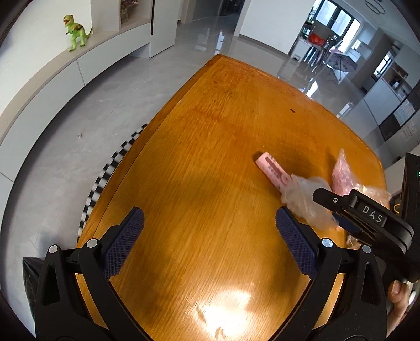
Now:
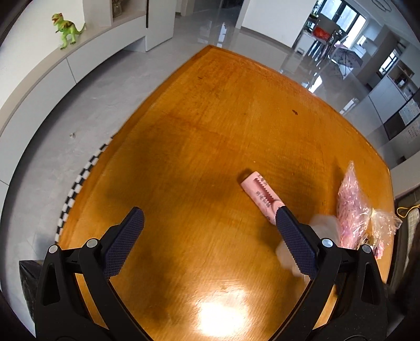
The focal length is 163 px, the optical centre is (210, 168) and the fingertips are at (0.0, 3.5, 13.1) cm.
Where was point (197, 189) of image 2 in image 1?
[223, 164]
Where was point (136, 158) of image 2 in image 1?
[170, 141]
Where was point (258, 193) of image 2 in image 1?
[270, 167]
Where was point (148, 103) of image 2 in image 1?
[175, 99]
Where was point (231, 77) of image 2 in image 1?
[239, 82]
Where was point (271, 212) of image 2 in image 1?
[280, 182]
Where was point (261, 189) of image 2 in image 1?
[271, 164]
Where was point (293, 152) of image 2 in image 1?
[293, 141]
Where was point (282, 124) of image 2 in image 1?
[282, 120]
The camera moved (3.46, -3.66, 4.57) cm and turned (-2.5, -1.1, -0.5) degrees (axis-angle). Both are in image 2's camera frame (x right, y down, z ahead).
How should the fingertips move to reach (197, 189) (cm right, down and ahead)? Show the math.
Same point in image 1: (223, 164)
Lens distortion: small
With the camera's turn undone = (223, 164) rotated by (2.5, 1.1, 0.5) degrees = (226, 157)
Disparity in y = 157 − 189 = -32 px
Pixels from centre = 157 − 168 = -11 px
Depth = (focal length × move down − pixels from centre × move ahead) / disparity = (163 × (-3.66) − (-11) × 4.57) / (-32) = (-596.58 − (-50.27)) / (-32) = -546.31 / (-32) = 17.1 cm
Right of the camera = (x − centre x) × depth / focal length = (197 − 210) × 17.1 / 163 = -1.4 cm
Down from the camera = (y − centre y) × depth / focal length = (189 − 168) × 17.1 / 163 = 2.2 cm
Offset = (right, down, depth) − fingertips = (-1.4, 2.2, 17.1) − (0.0, 3.5, 13.1) = (-1.4, -1.3, 4.0) cm
Would closing now pinch that exact spot? no
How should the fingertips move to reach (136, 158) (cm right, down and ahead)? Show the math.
Same point in image 1: (170, 141)
Lens distortion: too large to triangulate
Depth by eye ≈ 17.1 cm
Right of the camera ≈ -8.4 cm
Down from the camera ≈ -1.2 cm
Offset = (right, down, depth) − fingertips = (-8.4, -1.2, 17.1) − (0.0, 3.5, 13.1) = (-8.4, -4.7, 4.0) cm
Would closing now pinch that exact spot? no
